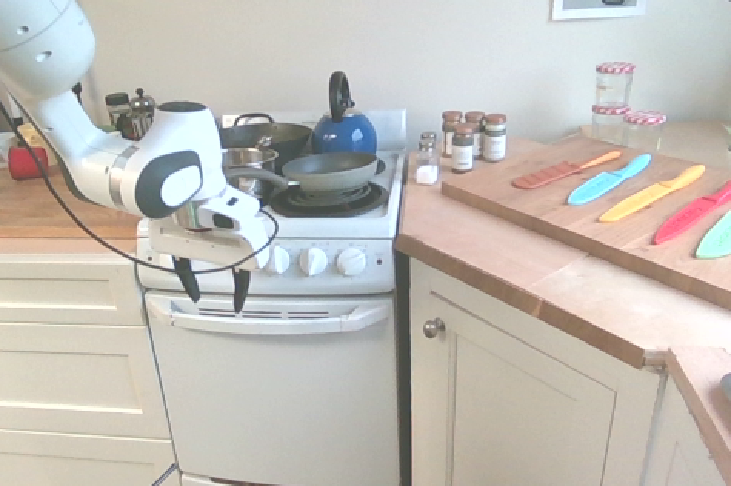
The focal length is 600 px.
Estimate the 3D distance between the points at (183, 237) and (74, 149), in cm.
21.6
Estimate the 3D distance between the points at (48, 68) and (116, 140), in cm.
20.8
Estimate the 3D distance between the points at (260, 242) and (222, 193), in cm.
9.1
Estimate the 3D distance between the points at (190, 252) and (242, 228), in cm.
12.0
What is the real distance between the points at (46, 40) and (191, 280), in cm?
49.8
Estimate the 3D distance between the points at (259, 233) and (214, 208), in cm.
7.6
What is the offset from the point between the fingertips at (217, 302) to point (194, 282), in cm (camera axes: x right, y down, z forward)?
-3.8, -3.3, 0.0
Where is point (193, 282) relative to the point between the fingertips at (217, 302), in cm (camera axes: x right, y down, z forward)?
-3.9, -3.3, -0.4
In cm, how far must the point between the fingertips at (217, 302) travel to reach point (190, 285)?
5.3
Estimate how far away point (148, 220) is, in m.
0.927
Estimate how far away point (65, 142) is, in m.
0.755
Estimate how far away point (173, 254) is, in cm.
95.4
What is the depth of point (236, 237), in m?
0.879
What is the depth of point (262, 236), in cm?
88.5
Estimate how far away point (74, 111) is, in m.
0.753
